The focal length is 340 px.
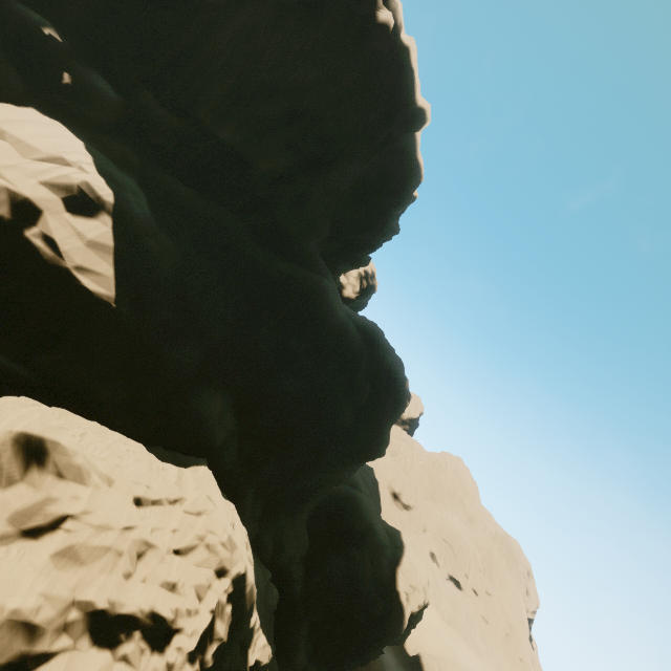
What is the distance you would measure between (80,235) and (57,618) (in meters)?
14.5

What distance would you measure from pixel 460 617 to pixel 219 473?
57.9m

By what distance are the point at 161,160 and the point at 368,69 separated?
16.4m

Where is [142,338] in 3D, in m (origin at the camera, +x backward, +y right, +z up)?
(-18.42, -10.62, -0.14)

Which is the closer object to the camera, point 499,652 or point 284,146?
point 284,146

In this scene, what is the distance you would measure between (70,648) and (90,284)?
13319mm

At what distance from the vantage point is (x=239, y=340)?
85.8ft

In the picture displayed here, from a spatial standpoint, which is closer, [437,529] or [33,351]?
[33,351]

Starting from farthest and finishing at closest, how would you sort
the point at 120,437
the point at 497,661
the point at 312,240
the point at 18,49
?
the point at 497,661 > the point at 312,240 > the point at 18,49 > the point at 120,437

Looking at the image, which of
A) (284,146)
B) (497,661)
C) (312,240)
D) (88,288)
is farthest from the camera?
(497,661)

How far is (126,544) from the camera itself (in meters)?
10.9

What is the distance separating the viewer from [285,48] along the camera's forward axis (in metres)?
22.5

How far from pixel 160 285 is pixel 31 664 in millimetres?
15989

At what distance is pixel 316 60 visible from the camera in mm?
23141

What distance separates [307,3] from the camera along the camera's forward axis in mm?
20578

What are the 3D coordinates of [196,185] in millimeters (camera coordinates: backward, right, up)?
(-25016, -10358, 11218)

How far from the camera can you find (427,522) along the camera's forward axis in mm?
69125

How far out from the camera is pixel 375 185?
3638 cm

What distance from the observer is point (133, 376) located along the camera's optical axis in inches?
754

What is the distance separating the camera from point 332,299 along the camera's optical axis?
3259 centimetres

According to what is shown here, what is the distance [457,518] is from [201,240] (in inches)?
3008

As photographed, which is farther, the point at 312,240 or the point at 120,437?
the point at 312,240

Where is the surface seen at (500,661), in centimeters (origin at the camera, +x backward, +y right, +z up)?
(-5250, 2584, -5094)
